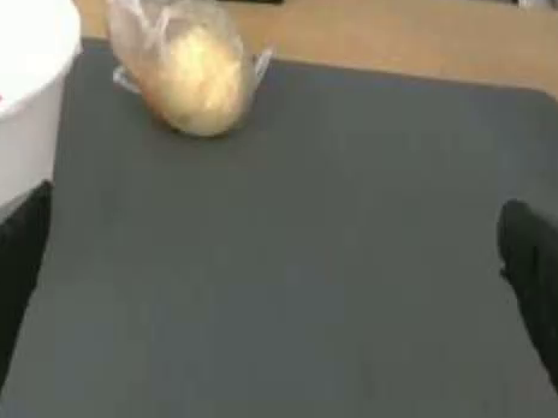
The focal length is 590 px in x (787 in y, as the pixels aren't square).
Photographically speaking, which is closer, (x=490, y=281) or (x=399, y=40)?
(x=490, y=281)

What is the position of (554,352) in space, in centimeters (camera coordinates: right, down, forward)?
(4.8, 1.9, 10.8)

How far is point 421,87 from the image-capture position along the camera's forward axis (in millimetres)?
628

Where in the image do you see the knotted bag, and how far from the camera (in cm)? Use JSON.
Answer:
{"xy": [188, 55], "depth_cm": 43.6}

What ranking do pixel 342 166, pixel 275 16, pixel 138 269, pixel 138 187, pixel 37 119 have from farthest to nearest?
1. pixel 275 16
2. pixel 342 166
3. pixel 138 187
4. pixel 138 269
5. pixel 37 119

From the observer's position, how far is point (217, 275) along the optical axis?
1.181ft

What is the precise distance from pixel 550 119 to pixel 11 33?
52.0cm

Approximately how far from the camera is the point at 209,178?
433mm

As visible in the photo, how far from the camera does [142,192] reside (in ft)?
1.325

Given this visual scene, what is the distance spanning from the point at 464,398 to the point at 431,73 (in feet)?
1.270

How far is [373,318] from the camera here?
1.191 ft

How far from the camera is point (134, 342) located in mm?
310

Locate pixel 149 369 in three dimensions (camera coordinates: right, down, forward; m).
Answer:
(-0.067, 0.063, 0.300)

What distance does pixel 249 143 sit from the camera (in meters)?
0.478

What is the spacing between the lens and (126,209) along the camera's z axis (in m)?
0.387

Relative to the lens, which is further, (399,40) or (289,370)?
(399,40)

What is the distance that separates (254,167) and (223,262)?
10.0 centimetres

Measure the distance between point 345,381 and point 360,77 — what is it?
341 millimetres
